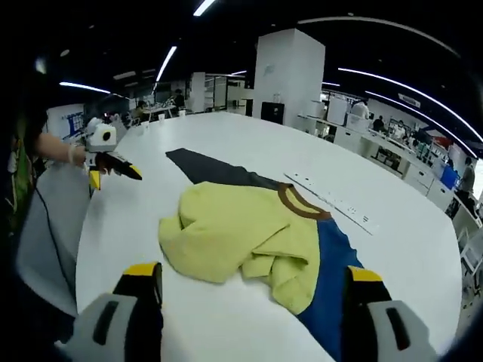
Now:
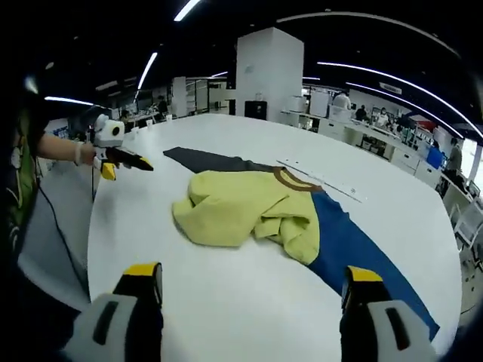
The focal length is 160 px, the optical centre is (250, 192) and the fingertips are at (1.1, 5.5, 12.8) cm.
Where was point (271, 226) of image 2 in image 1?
[262, 264]
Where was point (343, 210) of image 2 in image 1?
[351, 246]
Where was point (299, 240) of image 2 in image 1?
[291, 284]
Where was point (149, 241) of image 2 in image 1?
[132, 260]
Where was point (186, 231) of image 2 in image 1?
[168, 256]
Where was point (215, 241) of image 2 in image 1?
[198, 273]
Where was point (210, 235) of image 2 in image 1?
[194, 266]
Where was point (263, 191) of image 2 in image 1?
[261, 216]
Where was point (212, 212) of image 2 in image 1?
[200, 238]
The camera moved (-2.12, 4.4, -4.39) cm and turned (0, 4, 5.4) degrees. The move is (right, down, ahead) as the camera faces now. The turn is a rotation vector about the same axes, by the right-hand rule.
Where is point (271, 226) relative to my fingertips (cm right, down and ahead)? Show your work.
In image 1: (262, 264)
Lens distortion: too large to triangulate
Estimated depth ≈ 24.4 cm
Right of the camera = (x - centre x) · depth / focal length = (271 - 250) · 24.4 / 160 = 3.2 cm
Down from the camera = (y - centre y) · depth / focal length = (226 - 192) · 24.4 / 160 = 5.2 cm
Offset = (right, down, depth) - fingertips = (3.2, 5.2, 24.4) - (1.1, 5.5, 12.8) = (2.1, -0.3, 11.6) cm
Between the fingers? no
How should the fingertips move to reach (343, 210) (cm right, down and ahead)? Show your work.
In image 1: (351, 246)
Lens distortion: too large to triangulate
Estimated depth ≈ 30.3 cm
Right of the camera ≈ 20.2 cm
Down from the camera ≈ 4.0 cm
Offset = (right, down, depth) - fingertips = (20.2, 4.0, 30.3) - (1.1, 5.5, 12.8) = (19.1, -1.5, 17.5) cm
Between the fingers? no
